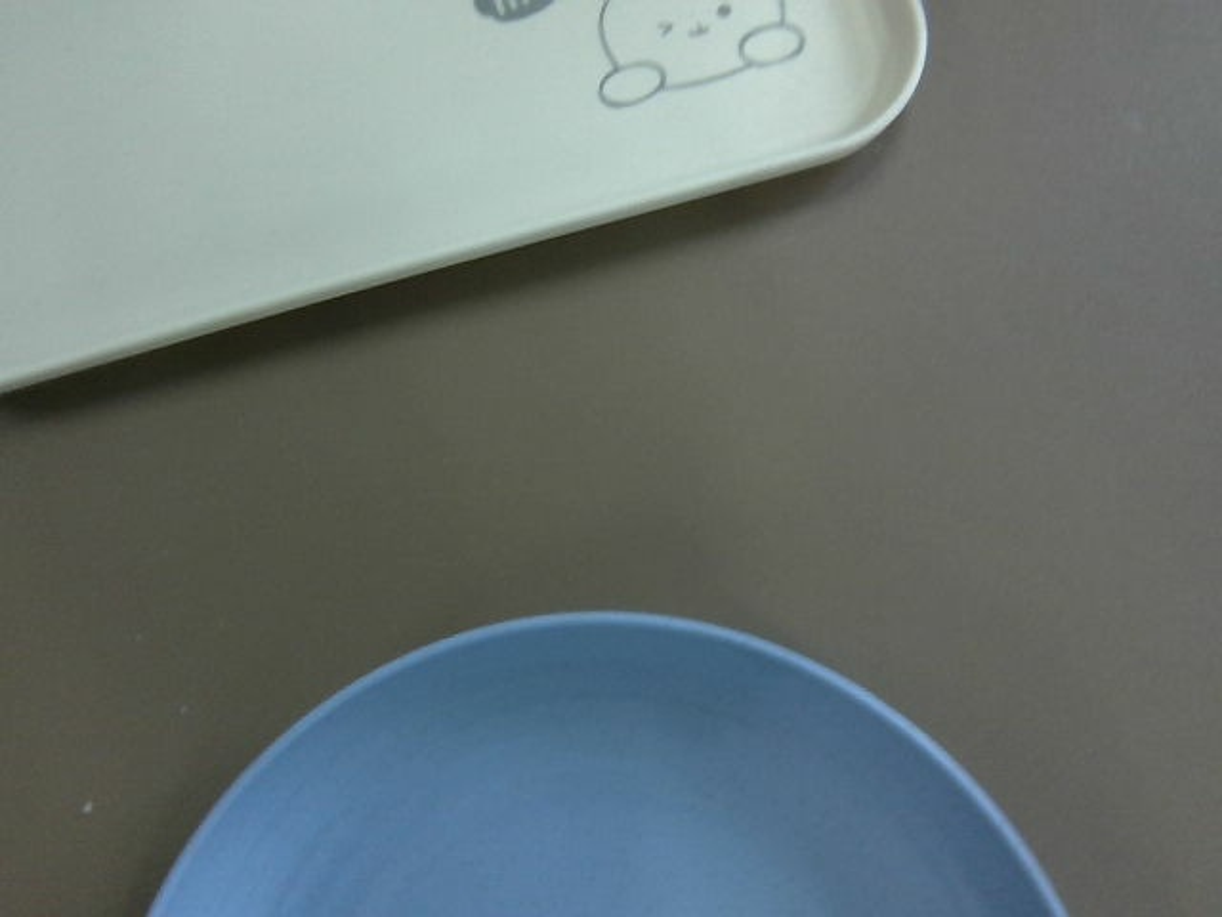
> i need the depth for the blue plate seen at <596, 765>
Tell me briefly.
I'd say 22.5 centimetres.
